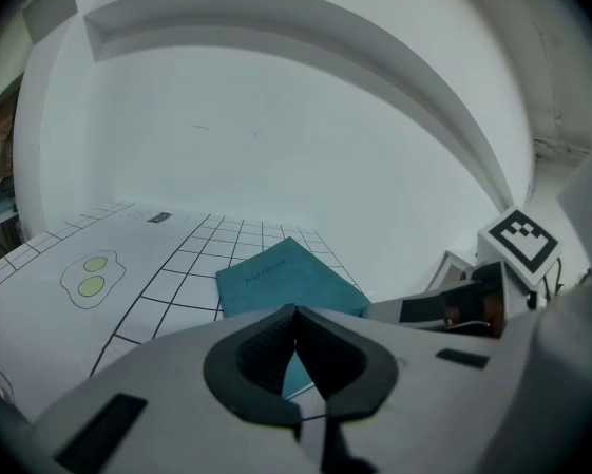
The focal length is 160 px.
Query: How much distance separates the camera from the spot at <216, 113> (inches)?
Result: That's 14.9 in.
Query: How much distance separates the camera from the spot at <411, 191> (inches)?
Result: That's 25.5 in.
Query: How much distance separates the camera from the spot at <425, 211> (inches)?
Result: That's 28.6 in.
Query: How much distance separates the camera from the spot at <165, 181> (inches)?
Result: That's 16.6 in.
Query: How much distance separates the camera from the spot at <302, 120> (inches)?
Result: That's 17.4 in.
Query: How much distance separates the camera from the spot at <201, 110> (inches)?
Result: That's 14.2 in.
